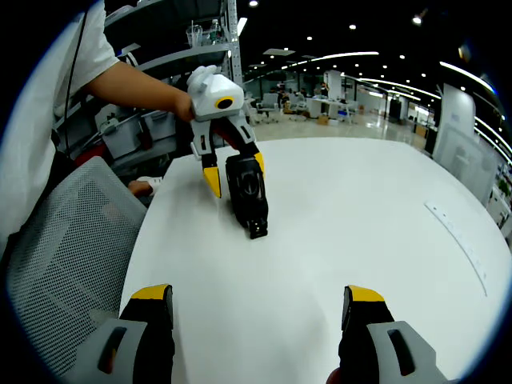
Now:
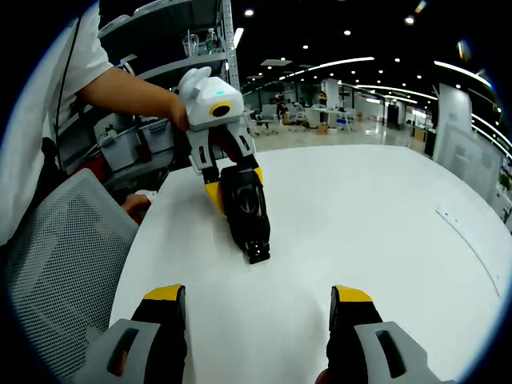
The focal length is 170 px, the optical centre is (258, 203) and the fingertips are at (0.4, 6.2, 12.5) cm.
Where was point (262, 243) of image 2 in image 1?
[261, 221]
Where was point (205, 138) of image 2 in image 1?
[207, 127]
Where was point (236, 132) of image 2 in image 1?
[237, 123]
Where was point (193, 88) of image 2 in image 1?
[201, 83]
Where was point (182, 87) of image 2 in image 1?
[190, 82]
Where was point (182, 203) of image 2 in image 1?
[186, 188]
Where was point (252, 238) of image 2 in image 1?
[252, 217]
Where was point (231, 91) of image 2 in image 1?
[234, 87]
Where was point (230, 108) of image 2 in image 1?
[233, 101]
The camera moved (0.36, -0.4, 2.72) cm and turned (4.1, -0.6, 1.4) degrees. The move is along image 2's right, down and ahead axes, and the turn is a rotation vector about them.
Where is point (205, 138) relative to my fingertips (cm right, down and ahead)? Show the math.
Match in image 1: (207, 127)
Lens distortion: small
With the camera's turn undone = (207, 127) rotated by (-4.1, 0.6, -1.4) degrees = (209, 143)
Disparity in y = 143 − 138 = 5 px, too small to triangulate
Estimated depth ≈ 23.4 cm
Right of the camera ≈ -8.0 cm
Down from the camera ≈ -9.9 cm
Offset = (right, down, depth) − fingertips = (-8.0, -9.9, 23.4) − (0.4, 6.2, 12.5) = (-8.4, -16.1, 10.9) cm
Between the fingers? no
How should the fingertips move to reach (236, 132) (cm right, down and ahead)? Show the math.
Match in image 1: (237, 123)
Lens distortion: small
With the camera's turn undone = (237, 123) rotated by (-4.1, 0.6, -1.4) degrees = (238, 138)
Disparity in y = 138 − 132 = 6 px, too small to triangulate
Estimated depth ≈ 24.2 cm
Right of the camera ≈ -3.3 cm
Down from the camera ≈ -10.8 cm
Offset = (right, down, depth) − fingertips = (-3.3, -10.8, 24.2) − (0.4, 6.2, 12.5) = (-3.7, -17.0, 11.7) cm
Between the fingers? no
